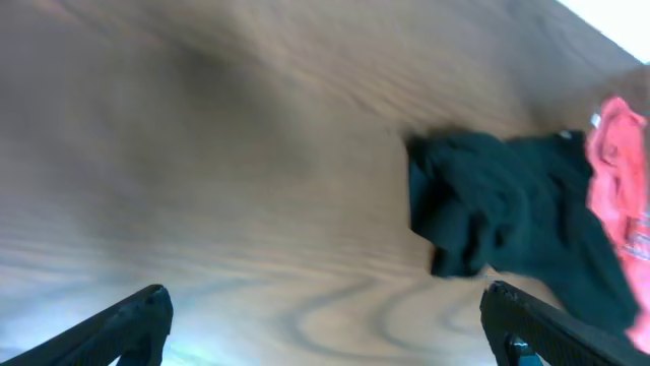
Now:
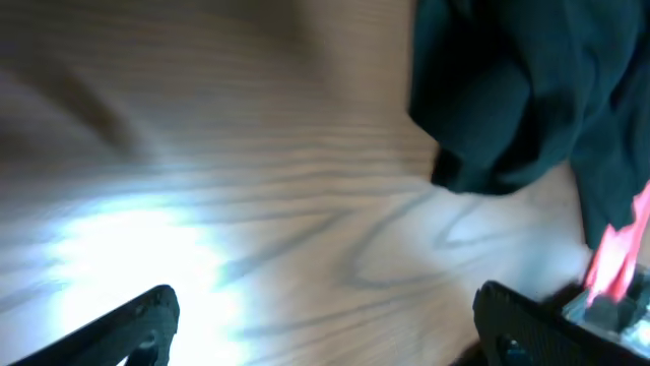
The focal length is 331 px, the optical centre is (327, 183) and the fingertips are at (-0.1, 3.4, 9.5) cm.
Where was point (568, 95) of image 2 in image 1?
[482, 212]
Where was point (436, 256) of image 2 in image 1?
[444, 335]
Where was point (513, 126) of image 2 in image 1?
[466, 232]
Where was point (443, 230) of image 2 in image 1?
[446, 314]
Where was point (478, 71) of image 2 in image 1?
[443, 205]
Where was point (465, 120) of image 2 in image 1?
[439, 228]
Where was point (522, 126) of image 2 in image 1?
[471, 233]
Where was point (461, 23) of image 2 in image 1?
[432, 183]
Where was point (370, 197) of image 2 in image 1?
[391, 275]
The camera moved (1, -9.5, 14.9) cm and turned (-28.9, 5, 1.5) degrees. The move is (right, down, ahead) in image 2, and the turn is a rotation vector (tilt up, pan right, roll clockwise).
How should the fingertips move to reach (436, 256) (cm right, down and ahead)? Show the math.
In image 1: (444, 335)
Lens distortion: small
Without the rotation = (444, 335) rotated by (28.9, -5, -1.5) degrees = (405, 155)
Parallax in y = 155 − 256 = -101 px
Pixels from centre = 155 − 183 = -28 px
Depth = (focal length × move down − pixels from centre × move ahead) / parallax = (331 × (-9.5) − (-28) × 14.9) / (-101) = (-3144.5 − (-417.2)) / (-101) = -2727.3 / (-101) = 27.0 cm
Right of the camera = (x − centre x) × depth / focal length = (436 − 327) × 27.0 / 331 = 8.9 cm
Down from the camera = (y − centre y) × depth / focal length = (256 − 183) × 27.0 / 331 = 6.0 cm
From the fingertips = (right, down, depth) − fingertips = (8.9, 6.0, 27.0) − (-0.1, 3.4, 9.5) = (9.0, 2.6, 17.5) cm
Between the fingers? no
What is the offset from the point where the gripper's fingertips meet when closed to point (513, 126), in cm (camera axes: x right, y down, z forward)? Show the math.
In image 1: (466, 232)
Lens distortion: small
Without the rotation = (466, 232) rotated by (28.9, -5, -1.5) degrees = (439, 57)
Parallax in x = 439 − 513 = -74 px
Pixels from centre = 439 − 327 = 112 px
Depth = (focal length × move right − pixels from centre × move ahead) / parallax = (331 × 1 − 112 × 14.9) / (-74) = (331 − 1668.8) / (-74) = -1337.8 / (-74) = 18.1 cm
Right of the camera ≈ 10.3 cm
Down from the camera ≈ -3.2 cm
From the fingertips = (right, down, depth) − fingertips = (10.3, -3.2, 18.1) − (-0.1, 3.4, 9.5) = (10.4, -6.6, 8.6) cm
Between the fingers? no
